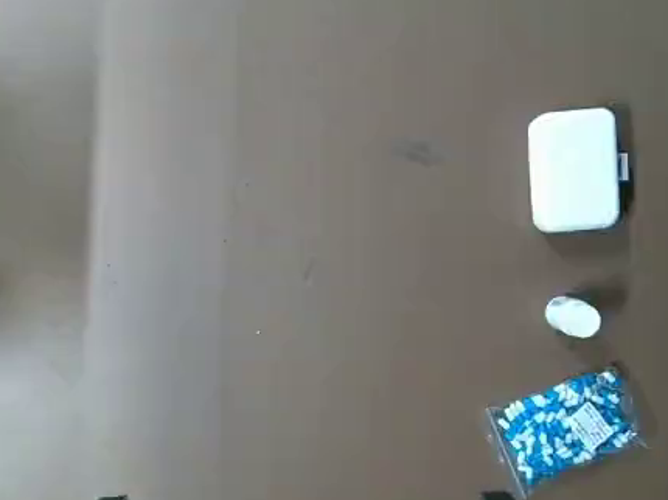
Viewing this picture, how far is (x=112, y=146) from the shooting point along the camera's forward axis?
0.577 metres

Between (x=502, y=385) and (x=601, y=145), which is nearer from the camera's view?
(x=601, y=145)

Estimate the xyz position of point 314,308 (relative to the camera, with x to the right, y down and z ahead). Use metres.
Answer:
(-0.019, 0.057, 0.582)

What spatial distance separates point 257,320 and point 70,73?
0.290 metres

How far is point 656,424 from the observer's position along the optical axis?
58.4cm

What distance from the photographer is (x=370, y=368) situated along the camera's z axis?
584 millimetres

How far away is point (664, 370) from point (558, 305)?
136mm

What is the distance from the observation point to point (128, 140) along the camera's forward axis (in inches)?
22.69

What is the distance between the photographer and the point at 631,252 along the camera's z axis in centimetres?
57.7

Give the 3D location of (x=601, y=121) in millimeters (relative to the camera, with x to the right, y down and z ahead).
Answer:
(240, -114, 539)

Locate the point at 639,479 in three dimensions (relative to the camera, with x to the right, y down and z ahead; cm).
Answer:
(30.9, 23.2, 58.6)

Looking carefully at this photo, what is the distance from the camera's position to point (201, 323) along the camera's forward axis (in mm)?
583

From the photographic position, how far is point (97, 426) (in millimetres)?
588

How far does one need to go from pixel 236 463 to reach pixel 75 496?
6.57 inches

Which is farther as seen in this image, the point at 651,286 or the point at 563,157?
the point at 651,286

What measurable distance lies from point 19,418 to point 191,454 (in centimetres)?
17.4

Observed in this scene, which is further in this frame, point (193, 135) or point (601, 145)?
point (193, 135)

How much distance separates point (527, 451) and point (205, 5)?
0.524 meters

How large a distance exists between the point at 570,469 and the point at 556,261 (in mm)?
211

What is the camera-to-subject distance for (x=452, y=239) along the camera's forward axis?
578 millimetres

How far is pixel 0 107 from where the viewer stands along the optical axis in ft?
1.891
